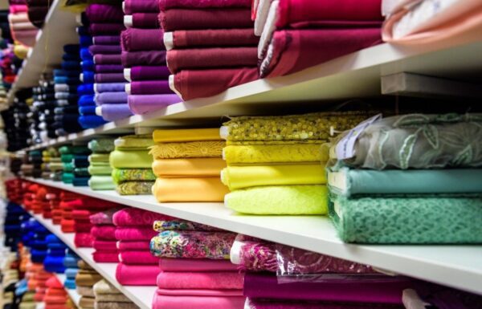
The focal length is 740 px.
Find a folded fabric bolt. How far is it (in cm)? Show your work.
Position in the image: (279, 200)
Endpoints: (224, 201), (327, 199)
Size in pixels = sqrt((327 - 224)**2 + (201 - 199)**2) = 103 px
True size ~ 27.2 cm
Depth = focal length * true size / size in pixels = 740 * 27.2 / 103 = 195.4 cm
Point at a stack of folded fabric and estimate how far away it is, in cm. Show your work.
Position in the image: (280, 161)
Endpoints: (224, 200), (365, 113)
Size in pixels = sqrt((365 - 224)**2 + (200 - 113)**2) = 166 px
True size ~ 44.3 cm
Depth = focal length * true size / size in pixels = 740 * 44.3 / 166 = 197.5 cm
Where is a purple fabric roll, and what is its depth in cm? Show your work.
Position in the image: (328, 289)
Endpoints: (245, 287), (409, 287)
Size in pixels = 409 - 245 = 164 px
True size ~ 40.1 cm
Depth = focal length * true size / size in pixels = 740 * 40.1 / 164 = 180.9 cm
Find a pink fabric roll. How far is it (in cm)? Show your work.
Position in the image: (201, 280)
Endpoints: (157, 281), (243, 280)
Size in pixels = sqrt((243 - 157)**2 + (281 - 280)**2) = 86 px
True size ~ 27.4 cm
Depth = focal length * true size / size in pixels = 740 * 27.4 / 86 = 235.8 cm
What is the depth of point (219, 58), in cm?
205.0
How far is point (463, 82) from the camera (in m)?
1.728
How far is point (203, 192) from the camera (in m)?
2.456
